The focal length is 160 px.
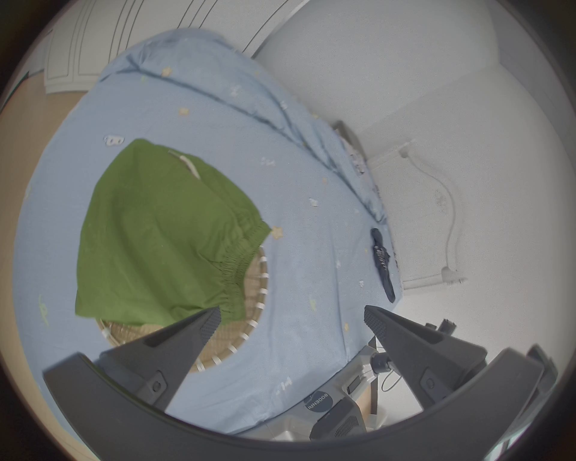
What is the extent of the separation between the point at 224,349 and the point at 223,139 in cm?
48.2

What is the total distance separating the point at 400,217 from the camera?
1.290 metres

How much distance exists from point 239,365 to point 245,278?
0.188 meters

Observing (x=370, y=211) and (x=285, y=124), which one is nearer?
(x=285, y=124)

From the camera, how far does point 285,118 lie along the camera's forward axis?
0.552 metres

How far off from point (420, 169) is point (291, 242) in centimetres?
157.5

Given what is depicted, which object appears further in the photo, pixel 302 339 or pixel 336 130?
pixel 336 130

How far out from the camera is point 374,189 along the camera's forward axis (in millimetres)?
1292

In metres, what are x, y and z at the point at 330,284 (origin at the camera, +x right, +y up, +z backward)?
(0.142, -0.183, -0.503)

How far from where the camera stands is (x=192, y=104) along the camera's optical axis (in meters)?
0.332

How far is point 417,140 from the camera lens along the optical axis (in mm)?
1168

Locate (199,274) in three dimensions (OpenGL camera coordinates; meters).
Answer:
(-0.124, -0.061, -0.196)

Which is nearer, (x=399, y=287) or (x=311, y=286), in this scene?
(x=311, y=286)

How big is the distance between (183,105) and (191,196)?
0.359 meters

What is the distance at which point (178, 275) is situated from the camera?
0.166 metres

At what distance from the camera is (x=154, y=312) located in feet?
0.407

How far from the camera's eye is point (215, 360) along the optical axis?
0.537 ft

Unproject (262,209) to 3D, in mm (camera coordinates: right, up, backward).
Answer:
(-68, 56, -403)

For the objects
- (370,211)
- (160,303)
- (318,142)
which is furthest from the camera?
(370,211)

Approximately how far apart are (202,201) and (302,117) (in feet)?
2.101

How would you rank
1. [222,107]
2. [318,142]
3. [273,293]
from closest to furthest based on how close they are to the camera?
[273,293] → [222,107] → [318,142]

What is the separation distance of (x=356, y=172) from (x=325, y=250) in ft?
2.051

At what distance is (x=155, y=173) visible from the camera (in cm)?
15.7
